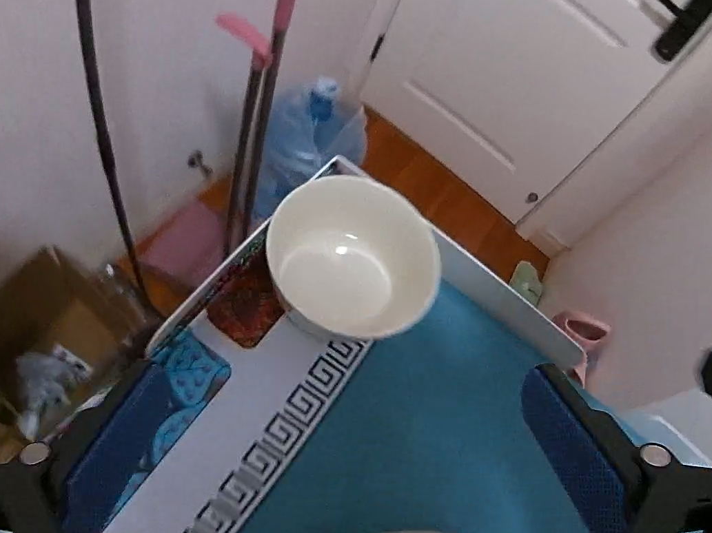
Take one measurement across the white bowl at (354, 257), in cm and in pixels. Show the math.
True size ≈ 9.6 cm
Edge pixels: (326, 176), (380, 339)
Size in the image = sqrt((380 - 326)^2 + (339 - 176)^2) = 172 px
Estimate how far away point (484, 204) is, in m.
1.244
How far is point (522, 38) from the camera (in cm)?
78.0
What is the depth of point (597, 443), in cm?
6.9
